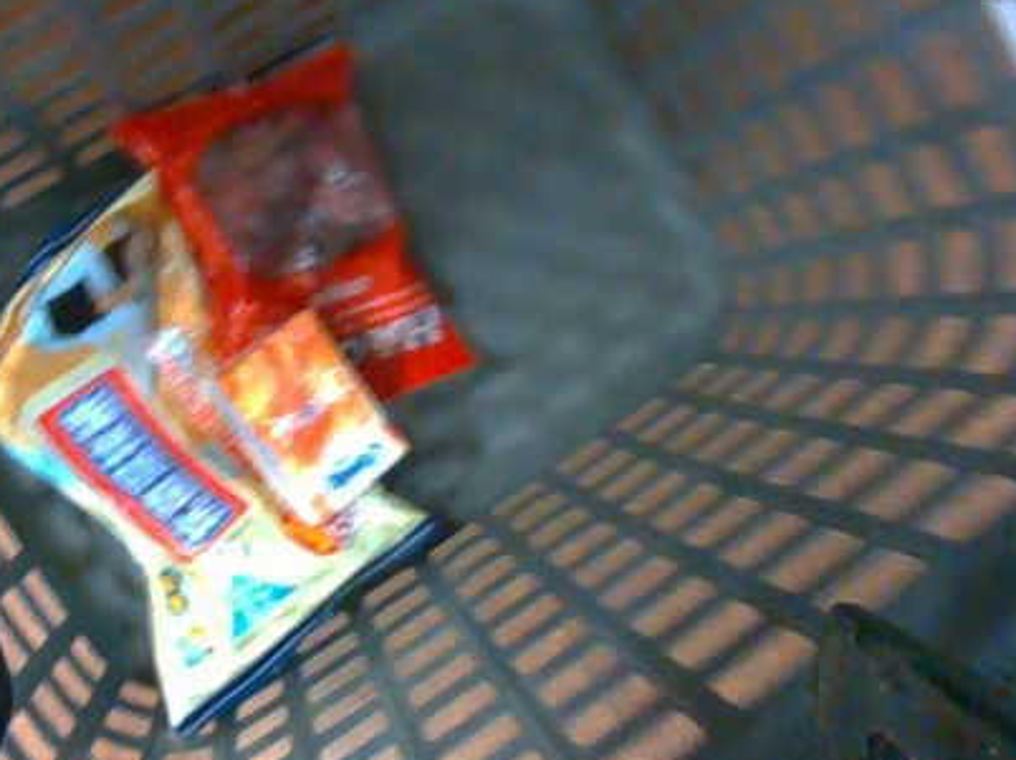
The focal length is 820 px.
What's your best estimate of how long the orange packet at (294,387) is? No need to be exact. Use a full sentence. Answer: Taking its longest dimension, the orange packet at (294,387) measures about 0.07 m.
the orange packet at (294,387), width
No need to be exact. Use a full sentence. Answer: To fit around the orange packet at (294,387), the fingers should spread 0.05 m.
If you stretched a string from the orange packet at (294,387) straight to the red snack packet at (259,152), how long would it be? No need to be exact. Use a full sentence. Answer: The direct distance between the orange packet at (294,387) and the red snack packet at (259,152) works out to 0.10 m.
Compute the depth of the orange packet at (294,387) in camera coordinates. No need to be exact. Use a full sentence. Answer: Seen from the camera, the orange packet at (294,387) lies at a depth of 0.32 m.
